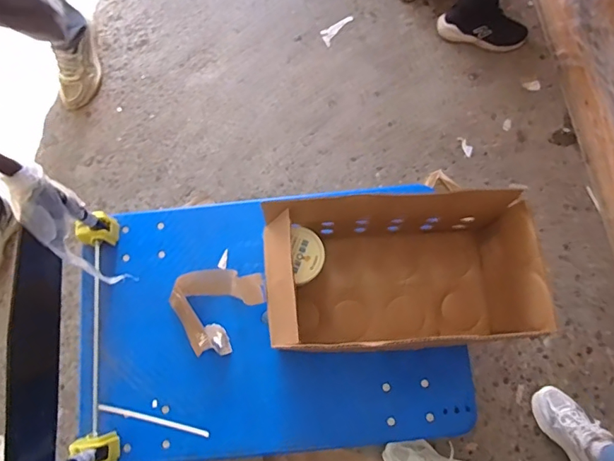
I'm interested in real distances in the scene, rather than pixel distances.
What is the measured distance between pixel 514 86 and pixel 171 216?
105.6 centimetres

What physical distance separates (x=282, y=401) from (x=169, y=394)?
0.804ft

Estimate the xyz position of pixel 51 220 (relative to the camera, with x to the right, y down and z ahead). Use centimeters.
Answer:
(-41.4, -1.7, 75.7)

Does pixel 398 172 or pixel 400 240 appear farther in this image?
pixel 398 172

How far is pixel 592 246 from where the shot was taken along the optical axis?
4.237 feet

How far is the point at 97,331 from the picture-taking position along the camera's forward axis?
103.7cm

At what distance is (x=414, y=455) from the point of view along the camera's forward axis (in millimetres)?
1096

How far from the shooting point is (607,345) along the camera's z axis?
122.6cm

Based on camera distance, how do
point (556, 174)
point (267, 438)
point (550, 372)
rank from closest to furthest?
point (267, 438), point (550, 372), point (556, 174)

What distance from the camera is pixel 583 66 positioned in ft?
4.162

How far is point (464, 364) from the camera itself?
101.4 centimetres

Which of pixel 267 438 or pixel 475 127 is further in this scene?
pixel 475 127

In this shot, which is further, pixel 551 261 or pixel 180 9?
pixel 180 9

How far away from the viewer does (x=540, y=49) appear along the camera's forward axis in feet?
4.647

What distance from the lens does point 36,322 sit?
0.744m

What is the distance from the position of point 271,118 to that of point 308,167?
0.617ft

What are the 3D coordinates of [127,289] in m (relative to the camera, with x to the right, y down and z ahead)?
(-0.405, 0.133, 1.056)

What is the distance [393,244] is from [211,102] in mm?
723

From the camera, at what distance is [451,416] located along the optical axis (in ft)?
3.322

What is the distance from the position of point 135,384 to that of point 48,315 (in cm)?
30.9

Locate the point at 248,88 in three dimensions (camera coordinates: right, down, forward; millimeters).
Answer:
(-177, -426, 1413)

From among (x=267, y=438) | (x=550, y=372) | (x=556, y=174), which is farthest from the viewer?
(x=556, y=174)

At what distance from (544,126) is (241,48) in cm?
92.9
